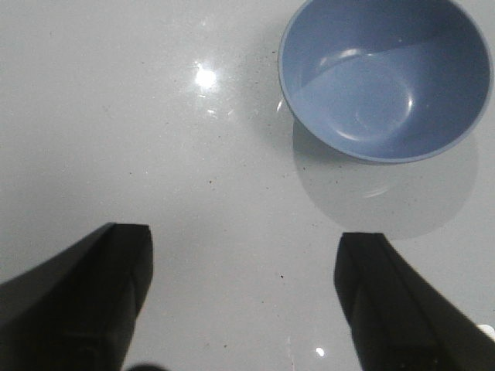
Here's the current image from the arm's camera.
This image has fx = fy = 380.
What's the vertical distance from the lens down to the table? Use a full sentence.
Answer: The lens's height over the table is 27.8 centimetres.
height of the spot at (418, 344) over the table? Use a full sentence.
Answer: The spot at (418, 344) is 19.8 centimetres above the table.
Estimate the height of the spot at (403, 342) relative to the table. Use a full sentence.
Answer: Relative to the table, the height of the spot at (403, 342) is 19.8 centimetres.
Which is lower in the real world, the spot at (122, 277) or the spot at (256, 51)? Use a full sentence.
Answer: Of the spot at (122, 277) and the spot at (256, 51), the spot at (256, 51) is lower.
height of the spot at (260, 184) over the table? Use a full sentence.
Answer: The spot at (260, 184) is 0.0 centimetres above the table.
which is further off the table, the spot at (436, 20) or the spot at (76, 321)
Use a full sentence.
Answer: The one that's higher is the spot at (76, 321).
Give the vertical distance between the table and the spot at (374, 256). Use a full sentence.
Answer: Relative to the table, the height of the spot at (374, 256) is 17.6 centimetres.
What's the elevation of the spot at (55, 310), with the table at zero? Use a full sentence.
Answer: The spot at (55, 310) is 20.1 centimetres above the table.
